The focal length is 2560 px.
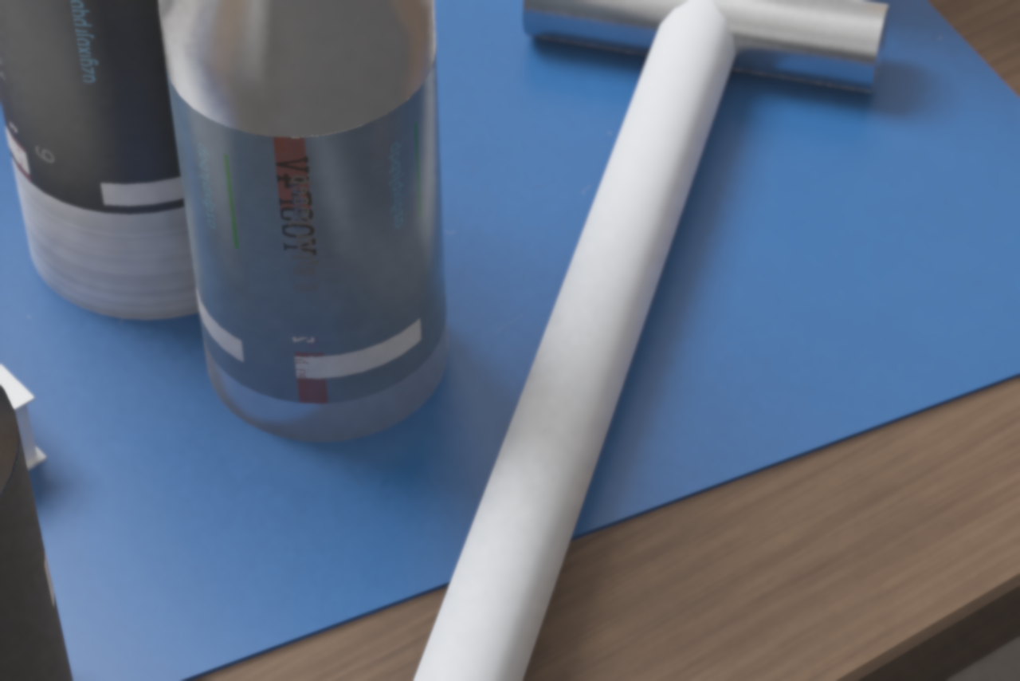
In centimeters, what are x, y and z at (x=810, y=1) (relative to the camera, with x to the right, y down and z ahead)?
(9.1, -10.3, 77.8)

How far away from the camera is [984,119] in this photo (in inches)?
30.66

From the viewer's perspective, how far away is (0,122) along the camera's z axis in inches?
30.81

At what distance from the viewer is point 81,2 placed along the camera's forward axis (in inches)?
25.29

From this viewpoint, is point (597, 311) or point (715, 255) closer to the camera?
point (597, 311)

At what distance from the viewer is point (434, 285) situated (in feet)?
2.218

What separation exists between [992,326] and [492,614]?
18.6 cm

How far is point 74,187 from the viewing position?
690 millimetres

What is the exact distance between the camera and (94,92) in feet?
2.175

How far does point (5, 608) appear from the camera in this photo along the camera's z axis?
1.808 feet

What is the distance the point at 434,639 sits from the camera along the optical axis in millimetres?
613

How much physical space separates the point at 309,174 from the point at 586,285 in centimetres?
10.4

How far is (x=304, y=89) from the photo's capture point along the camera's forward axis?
1.973 feet

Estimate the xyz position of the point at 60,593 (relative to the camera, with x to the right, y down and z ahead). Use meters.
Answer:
(-0.114, 0.064, 0.652)

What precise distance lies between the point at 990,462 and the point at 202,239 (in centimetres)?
21.7

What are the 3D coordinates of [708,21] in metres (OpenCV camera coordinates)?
(0.060, -0.096, 0.774)

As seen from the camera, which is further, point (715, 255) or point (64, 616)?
point (715, 255)

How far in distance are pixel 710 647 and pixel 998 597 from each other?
0.076 m

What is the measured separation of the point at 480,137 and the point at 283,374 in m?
0.136

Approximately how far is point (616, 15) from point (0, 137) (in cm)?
19.2
